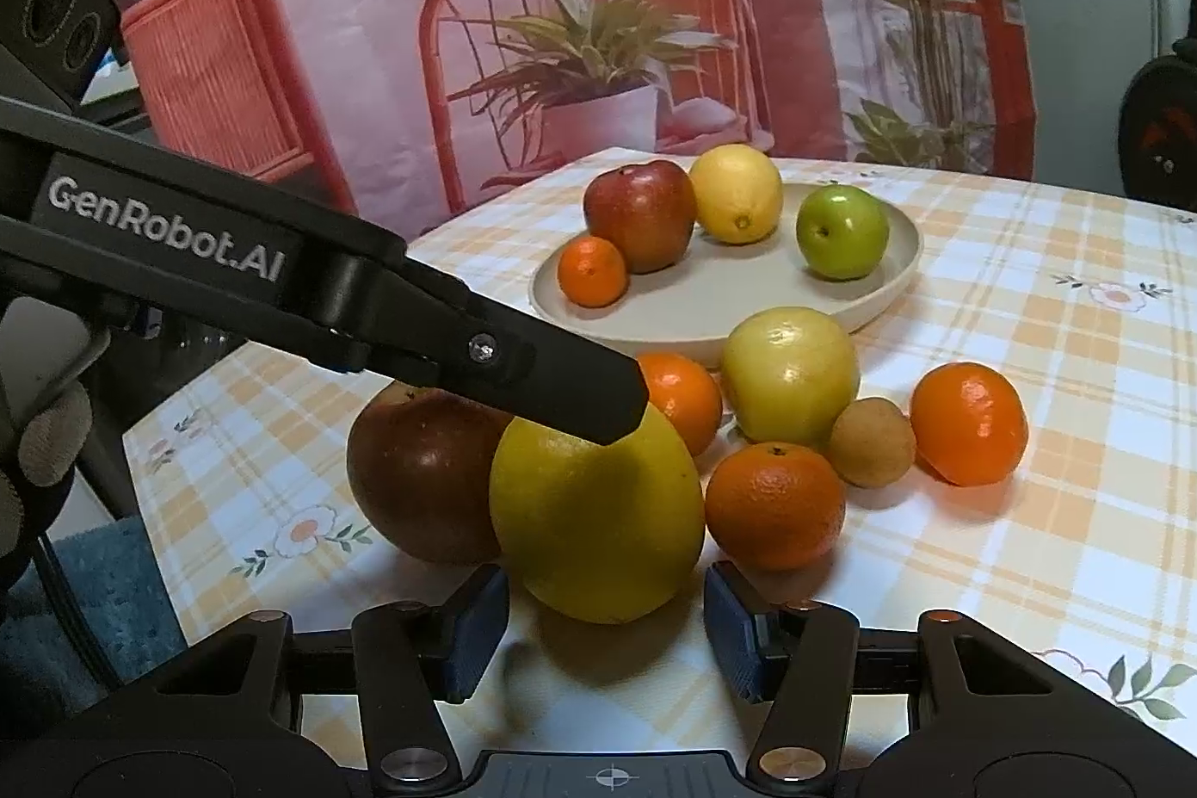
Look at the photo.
If the photo is trimmed a little at a time from the bottom, which of the red apple at pixel 641,206 or the potted plant at pixel 589,66 gets cut off first?
The red apple
If a depth image from this camera shows near things brighter, would the potted plant at pixel 589,66 appear darker than the red apple at pixel 641,206?
Yes
Would the potted plant at pixel 589,66 need a longer hook than the red apple at pixel 641,206 to pull it in to the camera?
Yes
